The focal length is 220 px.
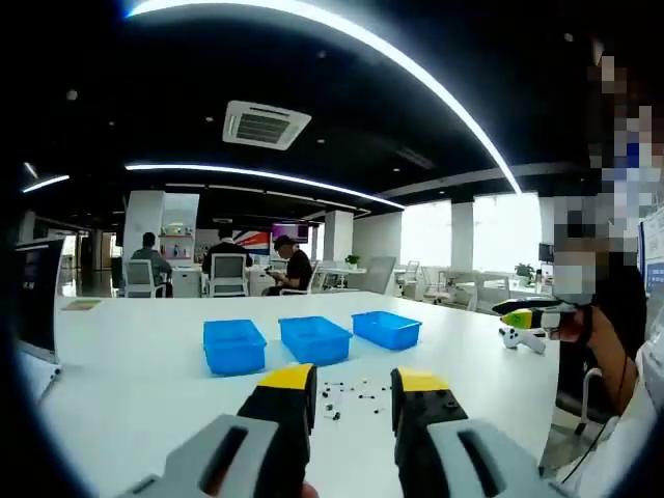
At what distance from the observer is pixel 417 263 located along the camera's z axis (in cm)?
432.3

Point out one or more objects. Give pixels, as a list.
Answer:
- white table (145,353)

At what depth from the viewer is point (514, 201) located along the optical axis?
10.111 ft

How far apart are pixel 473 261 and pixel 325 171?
3249mm

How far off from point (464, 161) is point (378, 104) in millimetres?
1848

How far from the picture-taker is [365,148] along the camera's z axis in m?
2.87

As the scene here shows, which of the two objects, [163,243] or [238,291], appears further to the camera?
[163,243]

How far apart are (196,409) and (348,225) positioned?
16.539ft

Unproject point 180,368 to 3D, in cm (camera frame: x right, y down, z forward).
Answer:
(-31.3, 18.9, 28.5)

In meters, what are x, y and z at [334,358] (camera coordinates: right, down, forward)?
(-0.029, 0.189, 0.425)

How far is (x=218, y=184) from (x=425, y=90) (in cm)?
424.5

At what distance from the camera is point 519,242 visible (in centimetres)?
304.1

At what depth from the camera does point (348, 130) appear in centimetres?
240.4

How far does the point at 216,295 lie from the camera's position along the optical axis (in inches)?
87.71

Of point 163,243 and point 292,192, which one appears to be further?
point 292,192

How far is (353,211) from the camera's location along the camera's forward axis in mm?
5138

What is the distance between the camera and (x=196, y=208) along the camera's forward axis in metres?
3.09

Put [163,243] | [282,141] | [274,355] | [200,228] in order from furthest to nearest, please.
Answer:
[200,228], [163,243], [282,141], [274,355]
